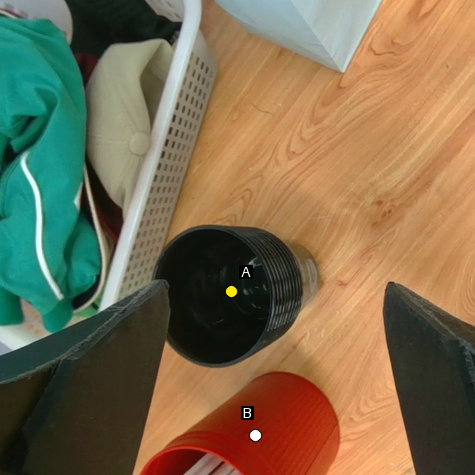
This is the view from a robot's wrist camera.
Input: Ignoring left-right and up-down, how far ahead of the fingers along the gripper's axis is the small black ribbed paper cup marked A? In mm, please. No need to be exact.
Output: Roughly 108 mm.
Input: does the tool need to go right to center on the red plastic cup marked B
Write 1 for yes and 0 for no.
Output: 0
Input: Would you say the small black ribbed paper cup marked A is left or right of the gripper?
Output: Left!
